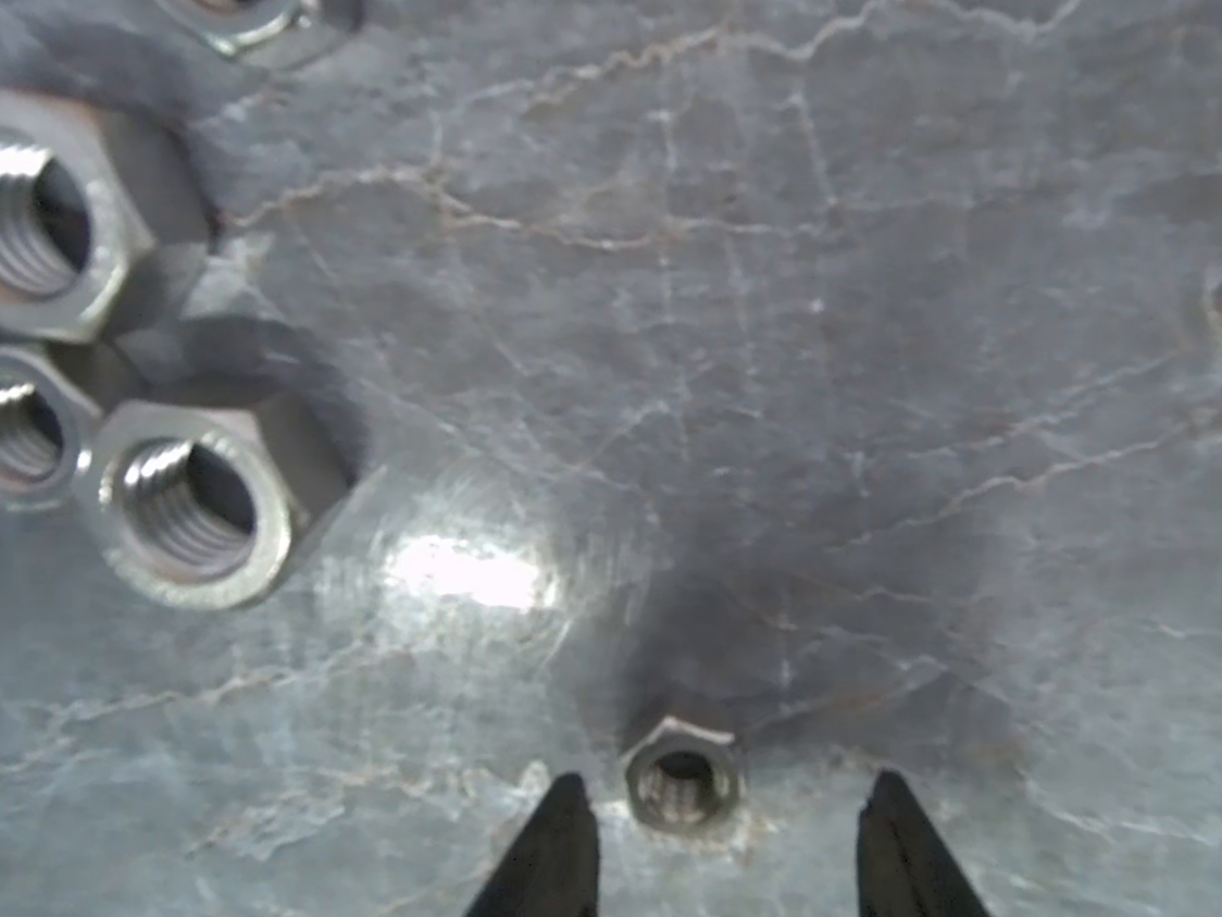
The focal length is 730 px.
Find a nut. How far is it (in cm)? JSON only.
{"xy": [46, 189], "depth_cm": 8.5}
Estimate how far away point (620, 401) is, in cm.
9.2
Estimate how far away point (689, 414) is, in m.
0.093
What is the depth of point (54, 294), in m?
0.081
